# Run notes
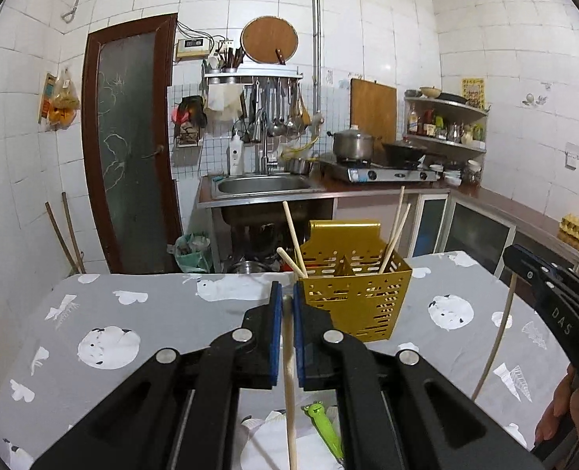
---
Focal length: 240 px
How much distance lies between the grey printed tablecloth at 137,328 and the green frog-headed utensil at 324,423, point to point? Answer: 0.32 m.
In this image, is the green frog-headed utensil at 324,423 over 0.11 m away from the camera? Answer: Yep.
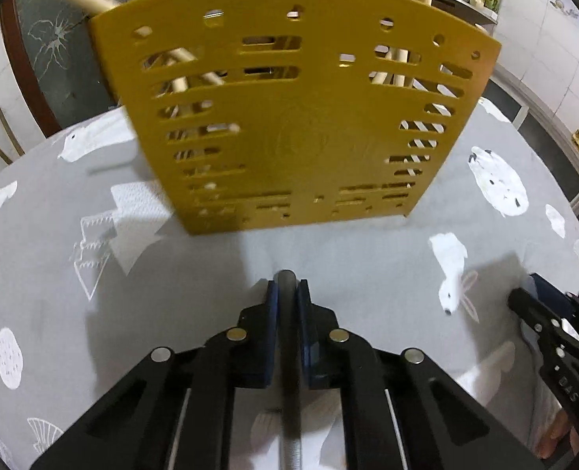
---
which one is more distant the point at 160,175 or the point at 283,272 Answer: The point at 283,272.
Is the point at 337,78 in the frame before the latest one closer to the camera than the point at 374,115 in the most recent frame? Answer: Nope.
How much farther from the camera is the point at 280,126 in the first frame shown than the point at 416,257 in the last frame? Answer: 1.21 m.
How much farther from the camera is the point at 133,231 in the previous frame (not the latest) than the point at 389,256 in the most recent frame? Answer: 1.30 m.
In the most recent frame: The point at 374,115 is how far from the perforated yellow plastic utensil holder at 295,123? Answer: 0.03 m.
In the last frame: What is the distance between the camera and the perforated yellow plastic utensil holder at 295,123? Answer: 0.08 m.
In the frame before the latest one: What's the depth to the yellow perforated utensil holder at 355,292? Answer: 0.29 m.
